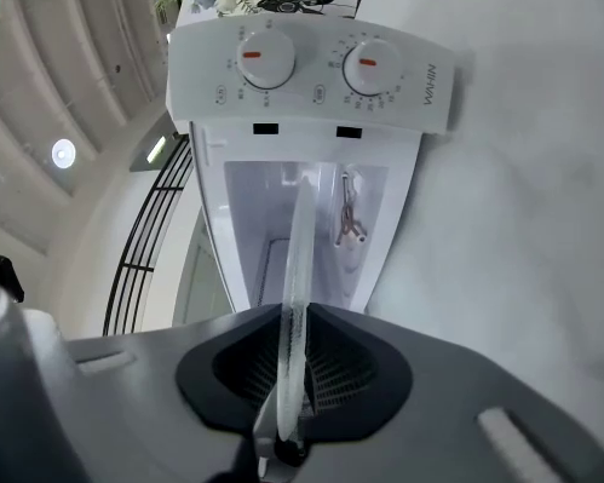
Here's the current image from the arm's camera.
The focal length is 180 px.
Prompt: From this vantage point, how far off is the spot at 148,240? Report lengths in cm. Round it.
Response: 221 centimeters from the camera.

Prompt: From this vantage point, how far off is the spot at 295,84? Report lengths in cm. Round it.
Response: 10 centimeters from the camera.

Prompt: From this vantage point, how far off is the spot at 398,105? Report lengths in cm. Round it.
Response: 11 centimeters from the camera.

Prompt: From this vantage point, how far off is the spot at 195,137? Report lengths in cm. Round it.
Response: 14 centimeters from the camera.

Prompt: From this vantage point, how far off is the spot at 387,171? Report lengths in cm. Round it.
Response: 17 centimeters from the camera.

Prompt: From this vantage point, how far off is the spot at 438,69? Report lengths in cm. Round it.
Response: 9 centimeters from the camera.

